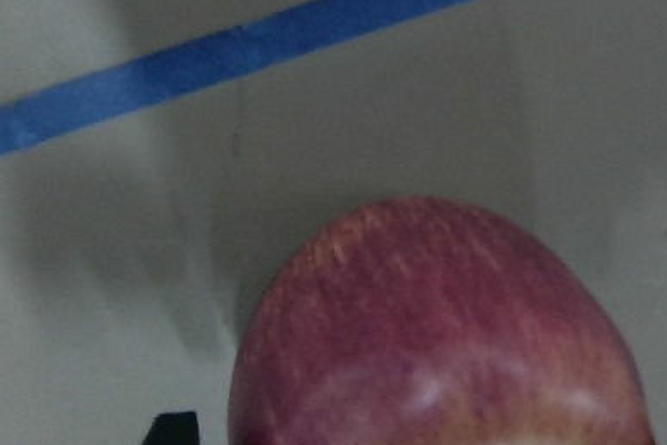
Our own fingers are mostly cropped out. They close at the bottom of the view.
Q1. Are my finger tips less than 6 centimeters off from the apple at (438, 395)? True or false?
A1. true

